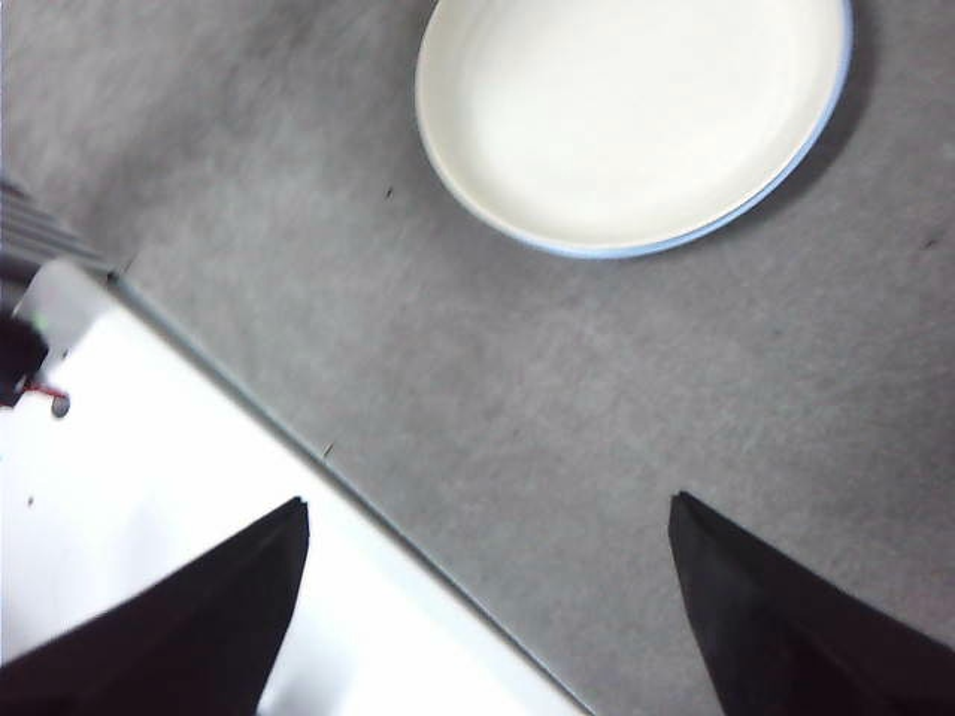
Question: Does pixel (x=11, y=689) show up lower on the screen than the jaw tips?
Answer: yes

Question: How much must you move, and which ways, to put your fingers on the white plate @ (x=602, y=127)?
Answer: right 5.8cm; up 5.6cm; forward 26.6cm

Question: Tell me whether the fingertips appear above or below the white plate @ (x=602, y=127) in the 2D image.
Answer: below

